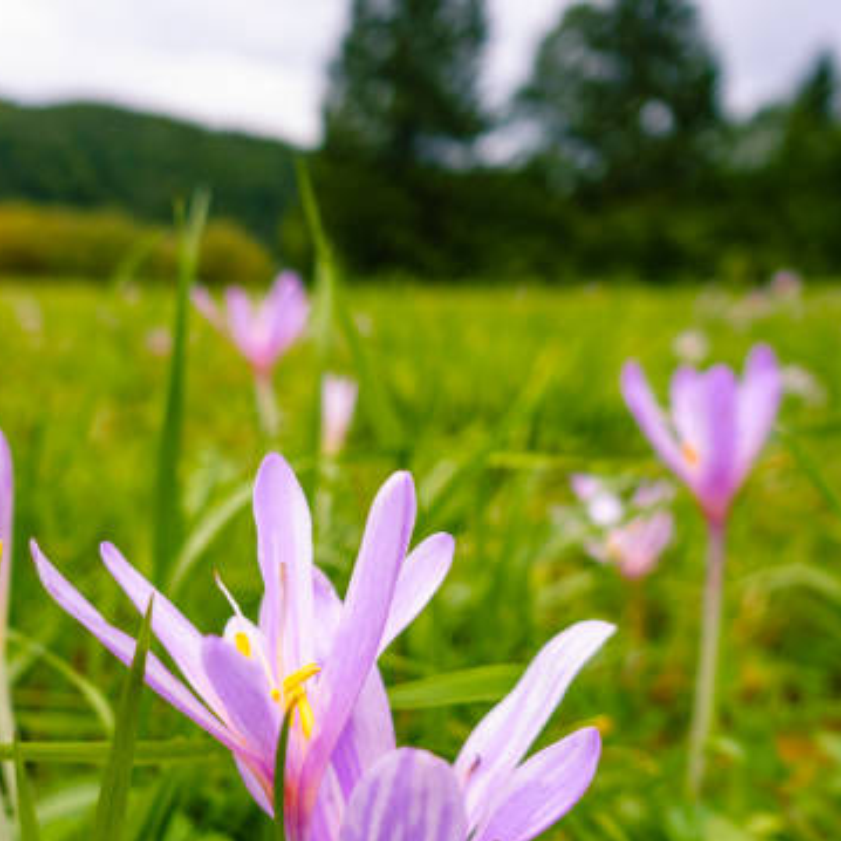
(1) Estimate how far the green grass blade seen at column 26, row 753 lies from the crocus petal seen at column 364, row 614 in the physical scene. Reply in plain English.
Solution: A straight line from the crocus petal seen at column 364, row 614 to the green grass blade seen at column 26, row 753 would be 6.8 cm long.
(2) How far into the scene is the crocus petal seen at column 364, row 614, counting from the camera? Reply in plain English.
Solution: Relative to the camera, the crocus petal seen at column 364, row 614 sits at a depth of 13.1 cm.
(3) how far away is the green grass blade seen at column 26, row 753 from the camera in this shot
Reply in plain English.
Solution: The estimated depth of the green grass blade seen at column 26, row 753 from the camera is 15.9 cm.
(4) Tell me how far into the scene pixel column 507, row 790 sits, measured from the camera. Reply in plain English.
Solution: Looking through the camera, pixel column 507, row 790 is about 14.6 cm away.
(5) Depth to pixel column 511, row 757, please. Reply in plain English.
Solution: The depth of pixel column 511, row 757 is 14.7 cm.
(6) How much is the distance from pixel column 507, row 790 to pixel column 511, row 757? Reply in plain English.
Solution: Straight-line distance, pixel column 507, row 790 to pixel column 511, row 757: 0.5 cm.
